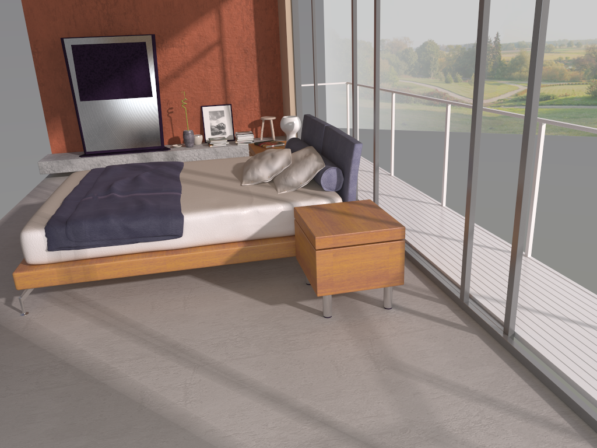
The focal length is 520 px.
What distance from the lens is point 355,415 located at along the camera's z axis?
2.39m

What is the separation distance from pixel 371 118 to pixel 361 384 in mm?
23046

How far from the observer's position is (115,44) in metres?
6.98

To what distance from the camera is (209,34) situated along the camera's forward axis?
24.8 ft

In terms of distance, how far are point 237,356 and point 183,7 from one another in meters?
6.04

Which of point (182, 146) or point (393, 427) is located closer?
point (393, 427)

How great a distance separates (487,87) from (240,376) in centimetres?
2193

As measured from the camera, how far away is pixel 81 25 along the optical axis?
7.18 m

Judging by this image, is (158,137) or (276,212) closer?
(276,212)

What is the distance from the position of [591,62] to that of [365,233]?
21.0m

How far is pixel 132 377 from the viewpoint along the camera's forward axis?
2746 millimetres

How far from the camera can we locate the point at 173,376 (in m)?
2.74

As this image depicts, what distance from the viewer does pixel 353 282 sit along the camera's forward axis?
3160 millimetres

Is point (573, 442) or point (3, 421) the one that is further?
point (3, 421)

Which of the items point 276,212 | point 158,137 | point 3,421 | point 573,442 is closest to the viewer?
point 573,442

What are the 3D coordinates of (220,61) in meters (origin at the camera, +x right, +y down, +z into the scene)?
(-1.16, -2.42, 7.71)

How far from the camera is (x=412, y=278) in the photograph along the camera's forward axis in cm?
374

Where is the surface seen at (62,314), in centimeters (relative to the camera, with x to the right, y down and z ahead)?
(-157, 60, 344)

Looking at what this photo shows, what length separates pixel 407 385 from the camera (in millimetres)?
2579

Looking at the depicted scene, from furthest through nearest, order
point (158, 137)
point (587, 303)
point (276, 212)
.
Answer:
point (158, 137), point (276, 212), point (587, 303)

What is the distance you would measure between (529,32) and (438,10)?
379 cm

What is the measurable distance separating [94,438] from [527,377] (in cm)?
210

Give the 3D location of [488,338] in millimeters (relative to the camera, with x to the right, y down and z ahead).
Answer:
(1083, 654, 2951)
